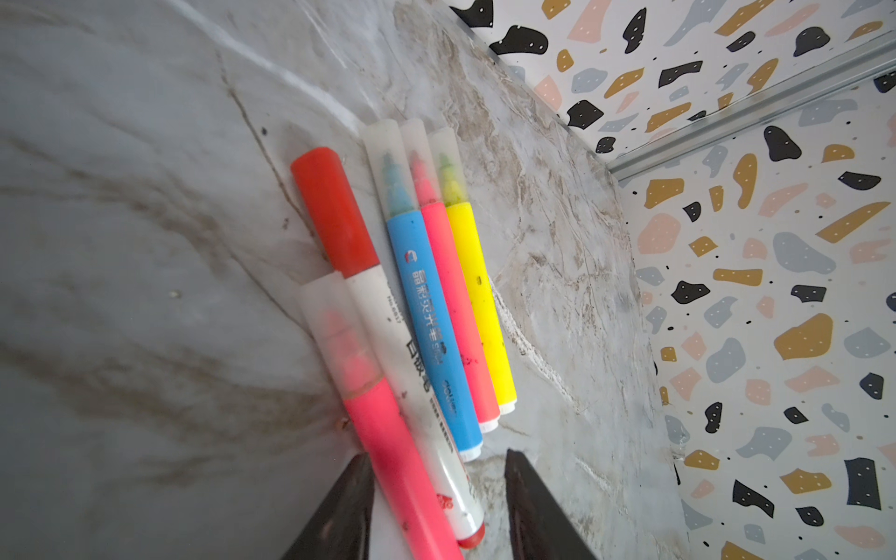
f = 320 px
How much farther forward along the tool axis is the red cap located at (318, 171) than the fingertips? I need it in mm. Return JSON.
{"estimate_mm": 44}

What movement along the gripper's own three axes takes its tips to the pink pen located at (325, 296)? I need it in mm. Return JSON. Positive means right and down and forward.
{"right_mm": -36, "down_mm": -42, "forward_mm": 28}

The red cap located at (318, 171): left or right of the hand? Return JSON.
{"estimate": "left"}

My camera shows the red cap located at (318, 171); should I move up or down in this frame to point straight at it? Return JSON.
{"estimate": "up"}

